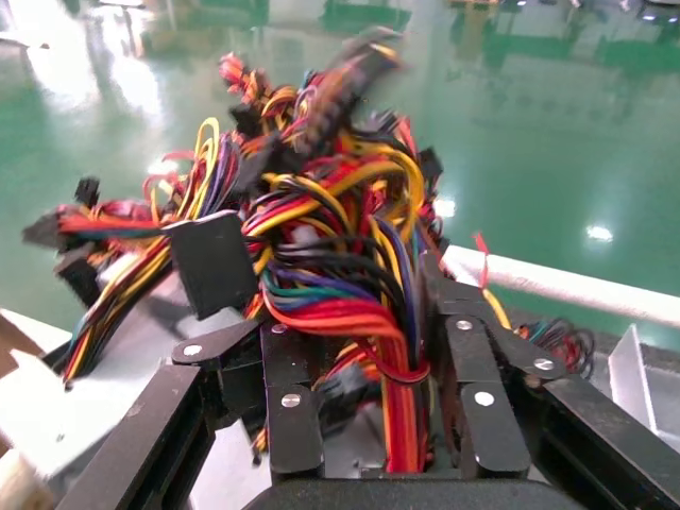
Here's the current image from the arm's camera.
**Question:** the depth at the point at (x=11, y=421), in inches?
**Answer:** about 7.2 inches

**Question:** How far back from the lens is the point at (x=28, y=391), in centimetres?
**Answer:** about 19.3 centimetres

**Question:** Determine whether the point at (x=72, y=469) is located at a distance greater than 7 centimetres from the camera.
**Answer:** yep

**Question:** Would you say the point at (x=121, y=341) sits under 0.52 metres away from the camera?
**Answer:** yep

